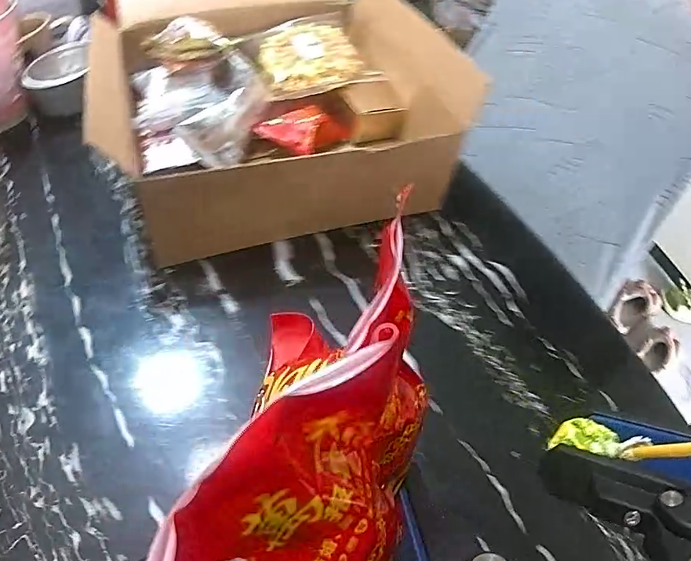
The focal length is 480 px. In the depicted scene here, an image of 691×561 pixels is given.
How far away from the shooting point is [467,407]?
298 mm

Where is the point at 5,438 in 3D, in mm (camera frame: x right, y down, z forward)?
(-216, 93, 238)

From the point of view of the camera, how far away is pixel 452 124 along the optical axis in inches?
13.74

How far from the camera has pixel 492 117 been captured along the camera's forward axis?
685 mm

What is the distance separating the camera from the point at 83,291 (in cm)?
30.9

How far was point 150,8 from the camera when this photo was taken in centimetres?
37.7

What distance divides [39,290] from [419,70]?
1.128 ft

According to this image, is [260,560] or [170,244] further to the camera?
[170,244]

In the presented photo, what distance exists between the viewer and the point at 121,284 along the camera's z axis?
12.42 inches

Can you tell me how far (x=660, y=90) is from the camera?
51.7 cm

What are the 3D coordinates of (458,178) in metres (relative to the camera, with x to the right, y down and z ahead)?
(0.103, -0.096, 0.429)

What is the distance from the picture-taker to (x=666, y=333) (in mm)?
1199

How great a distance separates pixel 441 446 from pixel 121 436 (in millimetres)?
196

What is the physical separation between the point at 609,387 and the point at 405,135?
0.273m

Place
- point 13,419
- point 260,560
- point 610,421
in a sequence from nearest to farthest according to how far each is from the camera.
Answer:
1. point 260,560
2. point 610,421
3. point 13,419

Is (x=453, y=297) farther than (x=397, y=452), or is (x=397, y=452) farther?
(x=453, y=297)

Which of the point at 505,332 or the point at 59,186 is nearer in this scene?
the point at 505,332

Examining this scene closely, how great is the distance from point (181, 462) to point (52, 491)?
8.4cm

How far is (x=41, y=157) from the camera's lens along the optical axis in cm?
38.6

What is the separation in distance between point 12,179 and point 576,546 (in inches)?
21.48

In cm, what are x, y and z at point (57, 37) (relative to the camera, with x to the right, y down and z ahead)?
(-32.5, -30.0, 43.9)

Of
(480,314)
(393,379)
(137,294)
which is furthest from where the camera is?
(480,314)

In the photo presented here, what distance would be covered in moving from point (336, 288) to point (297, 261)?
0.036 m
